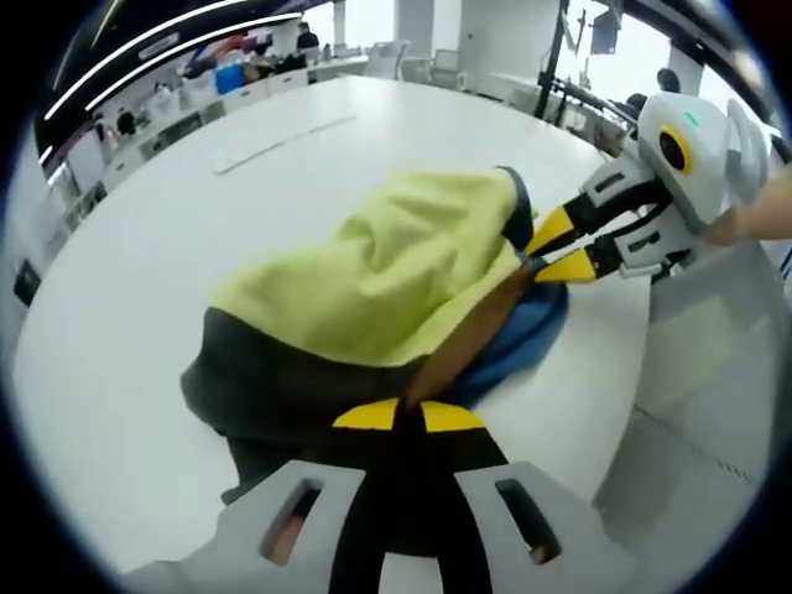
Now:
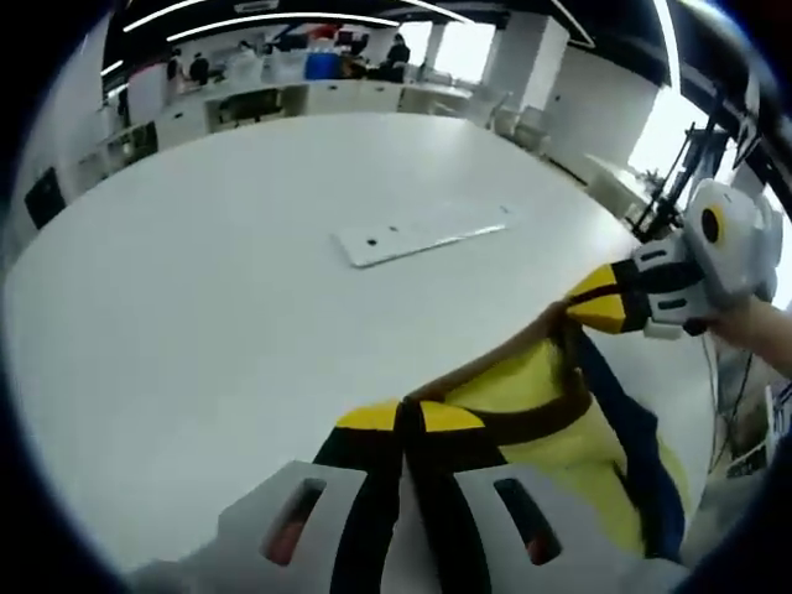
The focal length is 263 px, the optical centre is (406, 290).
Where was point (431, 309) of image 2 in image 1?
[252, 172]
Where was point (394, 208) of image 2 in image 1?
[251, 144]
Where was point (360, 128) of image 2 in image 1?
[249, 113]
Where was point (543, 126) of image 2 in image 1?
[459, 64]
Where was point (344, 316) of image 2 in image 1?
[209, 191]
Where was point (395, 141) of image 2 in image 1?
[270, 111]
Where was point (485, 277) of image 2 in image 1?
[294, 149]
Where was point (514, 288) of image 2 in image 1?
[314, 147]
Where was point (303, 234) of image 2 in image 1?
[199, 174]
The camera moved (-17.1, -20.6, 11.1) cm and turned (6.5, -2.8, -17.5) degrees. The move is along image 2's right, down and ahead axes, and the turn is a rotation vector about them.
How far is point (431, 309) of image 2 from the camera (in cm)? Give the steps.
Same point in image 1: (252, 172)
Lens distortion: too large to triangulate
Estimated depth: about 22.2 cm
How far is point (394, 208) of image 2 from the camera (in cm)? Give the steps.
Same point in image 1: (251, 144)
Lens distortion: too large to triangulate
Estimated depth: about 31.4 cm
